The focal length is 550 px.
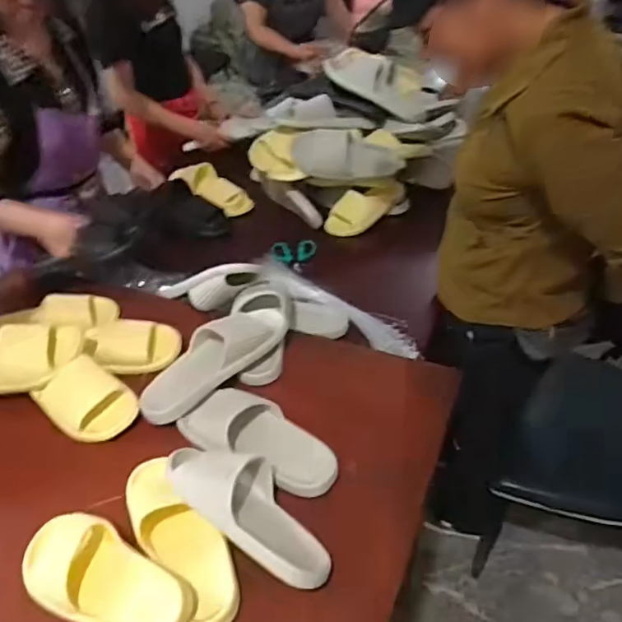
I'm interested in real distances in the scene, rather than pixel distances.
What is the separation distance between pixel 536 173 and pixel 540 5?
243mm

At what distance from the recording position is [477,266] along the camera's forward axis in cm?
106.8

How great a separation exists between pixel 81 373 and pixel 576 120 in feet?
2.779

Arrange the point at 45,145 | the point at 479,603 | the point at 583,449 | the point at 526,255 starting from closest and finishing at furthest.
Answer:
the point at 526,255
the point at 45,145
the point at 479,603
the point at 583,449

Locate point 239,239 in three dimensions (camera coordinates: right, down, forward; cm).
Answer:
(-20.4, -20.4, 158.5)

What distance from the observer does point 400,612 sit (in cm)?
155.0

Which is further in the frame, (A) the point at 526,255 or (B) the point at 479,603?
(B) the point at 479,603

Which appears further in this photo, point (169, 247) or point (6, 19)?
point (169, 247)

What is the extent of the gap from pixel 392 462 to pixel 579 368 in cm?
128.9

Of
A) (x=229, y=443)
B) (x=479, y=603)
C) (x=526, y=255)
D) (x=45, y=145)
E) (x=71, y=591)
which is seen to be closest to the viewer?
(x=71, y=591)

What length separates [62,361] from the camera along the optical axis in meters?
0.941

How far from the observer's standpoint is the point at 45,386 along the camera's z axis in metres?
0.906

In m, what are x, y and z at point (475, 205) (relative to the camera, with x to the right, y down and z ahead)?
(0.306, -0.196, 1.026)

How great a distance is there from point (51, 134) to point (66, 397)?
0.699 meters

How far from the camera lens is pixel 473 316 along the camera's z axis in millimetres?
1111

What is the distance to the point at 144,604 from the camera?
0.655 metres

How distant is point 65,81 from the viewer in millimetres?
1309

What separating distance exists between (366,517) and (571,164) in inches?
23.35

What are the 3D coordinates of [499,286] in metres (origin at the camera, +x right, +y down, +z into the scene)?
(0.360, -0.046, 1.055)

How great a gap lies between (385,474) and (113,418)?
0.445 metres

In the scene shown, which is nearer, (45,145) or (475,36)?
(475,36)

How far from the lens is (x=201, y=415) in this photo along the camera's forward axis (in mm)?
863

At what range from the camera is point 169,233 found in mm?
1534
